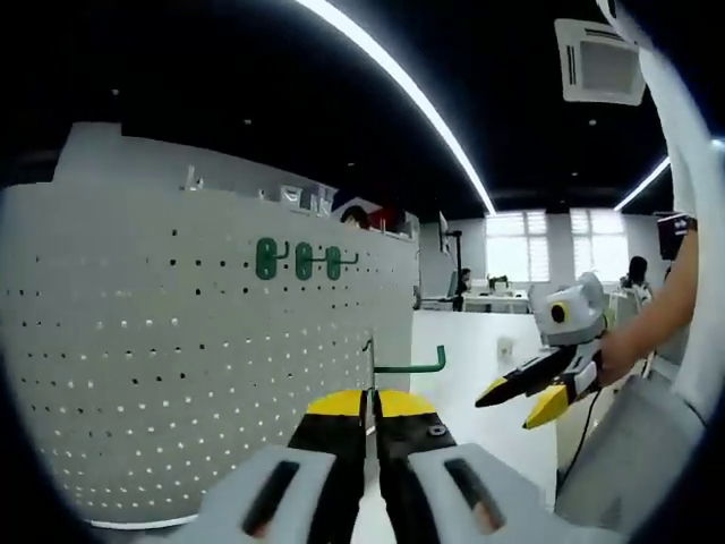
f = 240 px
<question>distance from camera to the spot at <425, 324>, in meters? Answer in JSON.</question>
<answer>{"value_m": 1.49}</answer>
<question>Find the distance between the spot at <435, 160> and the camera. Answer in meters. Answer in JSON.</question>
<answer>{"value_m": 3.21}</answer>
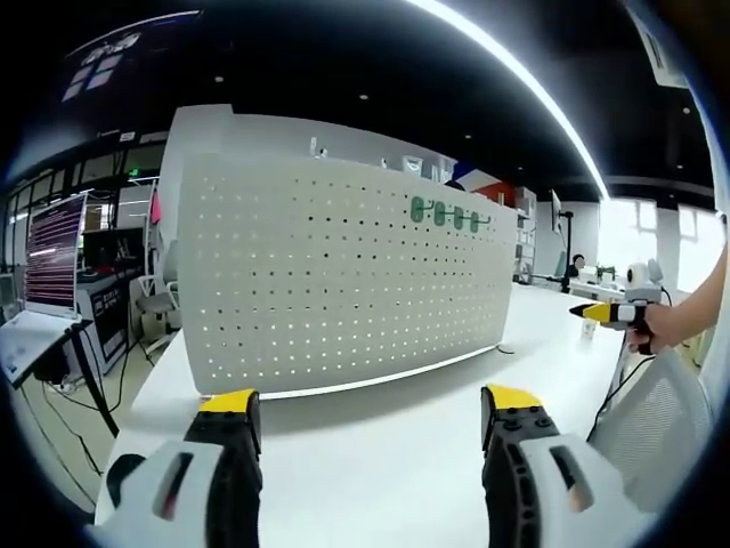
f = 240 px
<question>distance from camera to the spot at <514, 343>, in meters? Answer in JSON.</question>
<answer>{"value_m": 0.61}</answer>
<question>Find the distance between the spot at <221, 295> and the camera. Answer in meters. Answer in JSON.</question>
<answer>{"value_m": 0.29}</answer>
